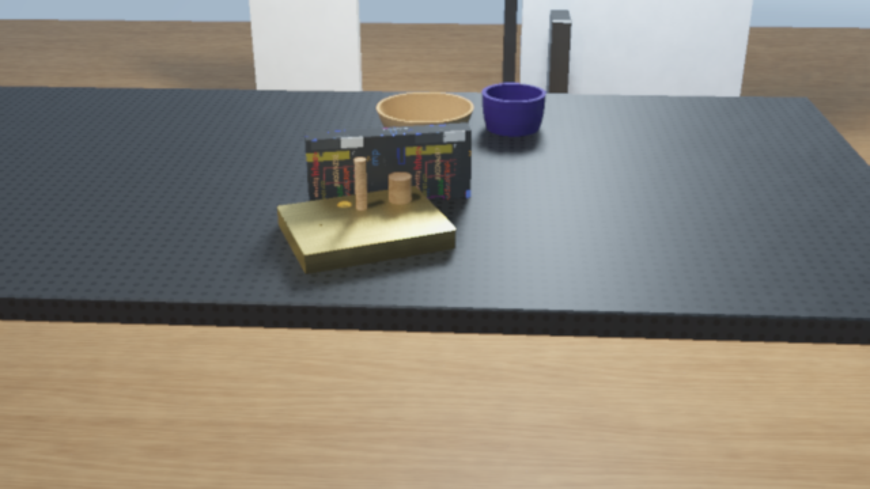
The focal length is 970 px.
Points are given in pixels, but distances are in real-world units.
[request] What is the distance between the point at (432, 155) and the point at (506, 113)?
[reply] 9 inches
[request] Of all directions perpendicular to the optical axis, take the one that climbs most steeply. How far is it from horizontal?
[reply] 64°
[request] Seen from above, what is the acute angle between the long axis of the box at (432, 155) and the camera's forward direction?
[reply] 81°
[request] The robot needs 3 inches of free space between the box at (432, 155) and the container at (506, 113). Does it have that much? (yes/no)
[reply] Yes
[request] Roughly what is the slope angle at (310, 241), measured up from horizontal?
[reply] 0°
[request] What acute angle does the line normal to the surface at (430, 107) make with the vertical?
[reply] 66°
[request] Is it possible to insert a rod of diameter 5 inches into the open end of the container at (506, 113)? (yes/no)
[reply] No
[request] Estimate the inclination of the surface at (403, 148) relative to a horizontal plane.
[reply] 90°
